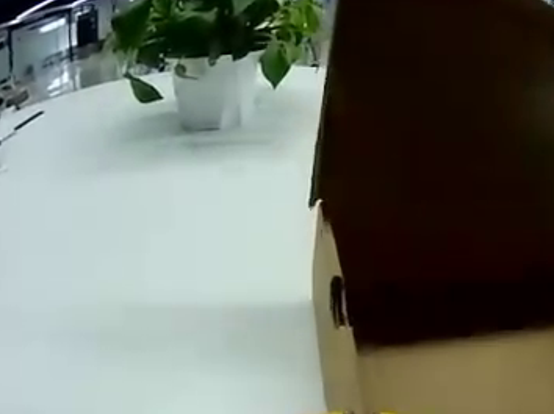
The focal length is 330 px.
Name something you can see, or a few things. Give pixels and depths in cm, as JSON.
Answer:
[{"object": "cardboard shoe box", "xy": [506, 371], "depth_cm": 16.3}, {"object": "potted plant", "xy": [210, 27], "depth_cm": 39.0}, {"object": "box lid", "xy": [474, 136], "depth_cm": 17.5}, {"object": "big white worktop", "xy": [83, 306], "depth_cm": 25.0}]

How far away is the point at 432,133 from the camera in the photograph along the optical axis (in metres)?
0.177

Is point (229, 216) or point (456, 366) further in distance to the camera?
point (229, 216)

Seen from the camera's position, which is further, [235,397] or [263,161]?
[263,161]

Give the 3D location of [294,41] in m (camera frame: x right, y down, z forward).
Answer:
(0.014, -0.276, 0.501)

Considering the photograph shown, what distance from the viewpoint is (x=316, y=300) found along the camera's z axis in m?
0.221

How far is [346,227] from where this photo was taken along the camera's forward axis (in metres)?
0.204

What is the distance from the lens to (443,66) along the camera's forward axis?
6.31 inches

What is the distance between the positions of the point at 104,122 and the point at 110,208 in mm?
378

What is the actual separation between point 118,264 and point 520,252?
1.166 ft

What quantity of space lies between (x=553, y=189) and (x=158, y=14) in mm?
487

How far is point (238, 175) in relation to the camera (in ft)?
1.360

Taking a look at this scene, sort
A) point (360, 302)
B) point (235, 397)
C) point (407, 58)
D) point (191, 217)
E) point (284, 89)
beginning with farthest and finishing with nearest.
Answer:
point (284, 89)
point (191, 217)
point (360, 302)
point (235, 397)
point (407, 58)

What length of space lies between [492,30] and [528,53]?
0.101 ft

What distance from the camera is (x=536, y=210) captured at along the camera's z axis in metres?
0.191

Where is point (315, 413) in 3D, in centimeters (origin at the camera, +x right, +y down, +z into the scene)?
(1.8, 12.6, 17.4)

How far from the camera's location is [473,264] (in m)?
0.211

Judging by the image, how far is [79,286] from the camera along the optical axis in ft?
0.883
